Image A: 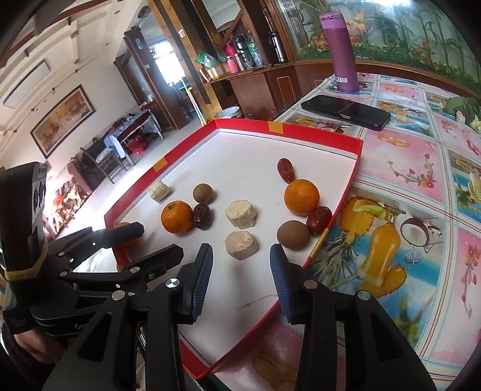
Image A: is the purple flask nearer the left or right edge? right
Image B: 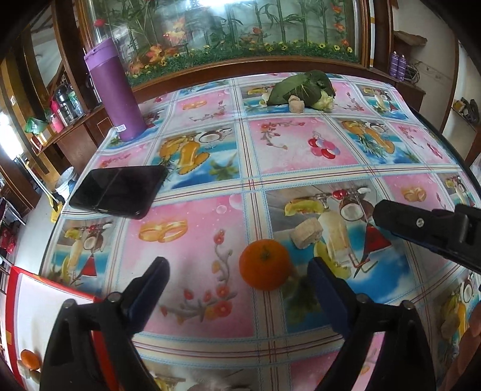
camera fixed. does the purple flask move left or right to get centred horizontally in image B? right
